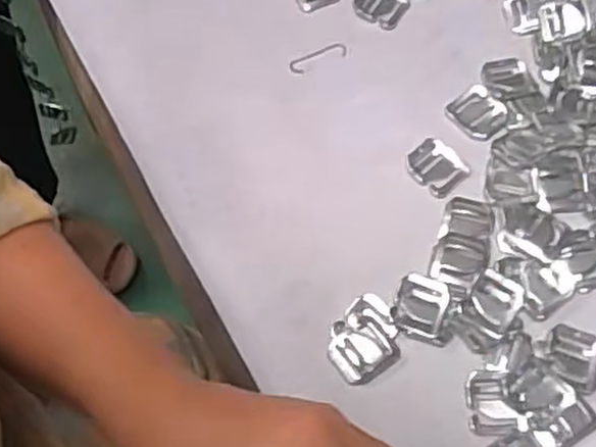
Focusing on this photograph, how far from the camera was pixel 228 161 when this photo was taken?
1.570 feet

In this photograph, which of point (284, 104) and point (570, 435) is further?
point (284, 104)

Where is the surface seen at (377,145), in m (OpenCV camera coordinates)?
(0.051, -0.050, 0.485)

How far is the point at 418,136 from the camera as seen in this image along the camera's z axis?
0.486 m

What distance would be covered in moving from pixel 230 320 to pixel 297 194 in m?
0.090

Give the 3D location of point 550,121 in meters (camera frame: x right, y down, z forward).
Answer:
(0.164, -0.066, 0.492)

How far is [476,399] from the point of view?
1.367ft

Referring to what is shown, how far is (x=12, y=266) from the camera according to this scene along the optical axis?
32.9 centimetres

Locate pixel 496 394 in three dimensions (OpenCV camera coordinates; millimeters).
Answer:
(109, 94, 415)

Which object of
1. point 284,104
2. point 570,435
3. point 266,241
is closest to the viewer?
point 570,435

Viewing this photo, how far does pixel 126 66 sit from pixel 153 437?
0.307 metres

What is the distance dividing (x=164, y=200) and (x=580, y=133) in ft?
0.881

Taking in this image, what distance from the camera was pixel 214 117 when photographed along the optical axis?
49.3 cm

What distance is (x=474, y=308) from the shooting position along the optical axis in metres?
0.433

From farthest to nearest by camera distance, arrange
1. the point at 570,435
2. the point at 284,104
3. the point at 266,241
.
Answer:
the point at 284,104, the point at 266,241, the point at 570,435

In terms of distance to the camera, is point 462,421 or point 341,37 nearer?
point 462,421

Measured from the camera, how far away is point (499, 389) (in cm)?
41.5

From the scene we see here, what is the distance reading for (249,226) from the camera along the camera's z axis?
0.460m

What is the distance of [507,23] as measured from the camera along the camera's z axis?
531 mm

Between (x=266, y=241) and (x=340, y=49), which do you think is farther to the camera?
(x=340, y=49)

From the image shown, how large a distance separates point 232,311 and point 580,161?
0.777 feet

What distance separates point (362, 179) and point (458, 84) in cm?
9.9

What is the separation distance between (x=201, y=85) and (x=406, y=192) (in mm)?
156
